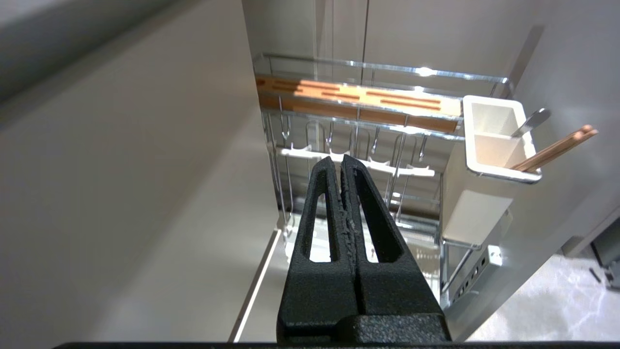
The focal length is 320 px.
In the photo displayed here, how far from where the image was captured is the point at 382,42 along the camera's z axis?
611mm

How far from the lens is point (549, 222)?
376 mm

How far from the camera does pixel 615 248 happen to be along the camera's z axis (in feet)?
2.633

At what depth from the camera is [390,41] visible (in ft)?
1.985

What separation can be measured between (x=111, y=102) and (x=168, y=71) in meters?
0.050

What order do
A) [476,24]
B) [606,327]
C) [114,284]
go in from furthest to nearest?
[606,327] > [476,24] > [114,284]

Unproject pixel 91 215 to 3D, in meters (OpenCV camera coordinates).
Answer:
(-0.119, 0.019, 0.172)

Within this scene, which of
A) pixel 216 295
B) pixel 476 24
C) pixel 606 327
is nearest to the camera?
pixel 216 295

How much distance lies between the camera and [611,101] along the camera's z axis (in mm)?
306

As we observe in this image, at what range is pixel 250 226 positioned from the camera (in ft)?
1.296

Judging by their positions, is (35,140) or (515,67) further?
(515,67)

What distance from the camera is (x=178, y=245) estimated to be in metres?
0.256

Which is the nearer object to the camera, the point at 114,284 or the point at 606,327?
the point at 114,284

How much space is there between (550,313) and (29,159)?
1.049 m

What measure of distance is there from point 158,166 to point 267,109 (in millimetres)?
341

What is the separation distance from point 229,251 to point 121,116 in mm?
207

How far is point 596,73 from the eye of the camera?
0.341m

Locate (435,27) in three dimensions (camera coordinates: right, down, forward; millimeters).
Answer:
(229, -276, 565)

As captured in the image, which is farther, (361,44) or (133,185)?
(361,44)

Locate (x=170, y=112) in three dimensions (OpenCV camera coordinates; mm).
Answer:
(-96, -47, 218)

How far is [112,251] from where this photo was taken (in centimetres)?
19.0

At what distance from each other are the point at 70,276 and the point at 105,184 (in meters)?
0.051

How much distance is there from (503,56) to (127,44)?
0.622 m
